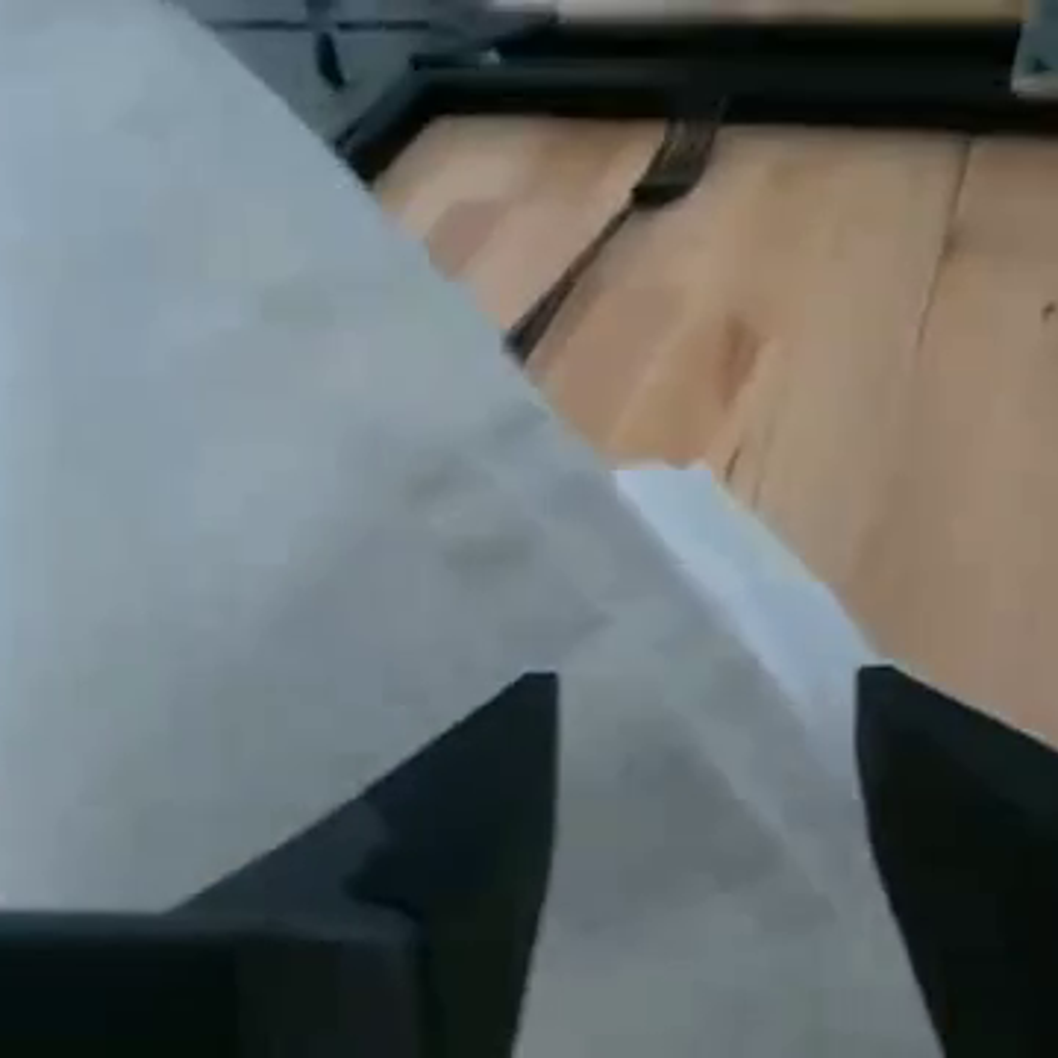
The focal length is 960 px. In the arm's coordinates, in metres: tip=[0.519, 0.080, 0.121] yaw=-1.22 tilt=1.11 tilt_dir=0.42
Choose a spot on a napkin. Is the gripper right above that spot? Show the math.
Napkin: at (239, 530)
Where the gripper would land: (753, 1028)
Offset right in the image ≈ -0.058 m
Offset up in the image ≈ 0.021 m
Image right, in the arm's axes = (cos(yaw), sin(yaw)) = (cos(-1.22), sin(-1.22)) = (0.344, -0.939)
Image up, in the arm's axes = (-sin(yaw), cos(yaw)) = (0.939, 0.344)
Move = offset right × image right + offset up × image up = -0.058 × (0.344, -0.939) + 0.021 × (0.939, 0.344) = (0.000, 0.062) m
New position = tip + move = (0.519, 0.080) + (0.000, 0.062) = (0.519, 0.142) m
Length of the move = √(0.000² + 0.062²) = 0.062 m
Lined up (within 0.02 m)? 0.062 ≥ 0.02, so no
